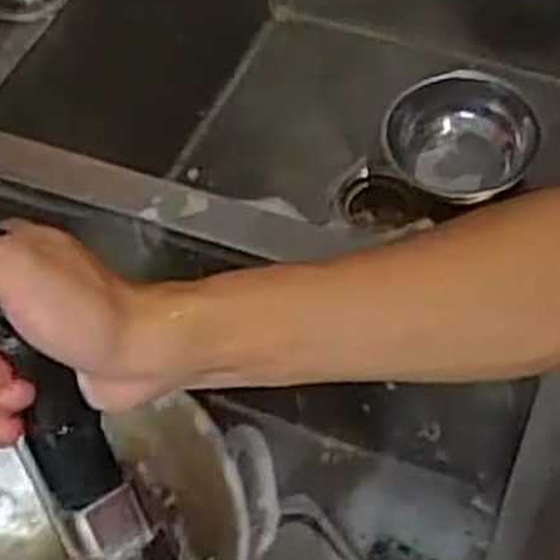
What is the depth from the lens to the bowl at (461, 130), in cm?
113.2
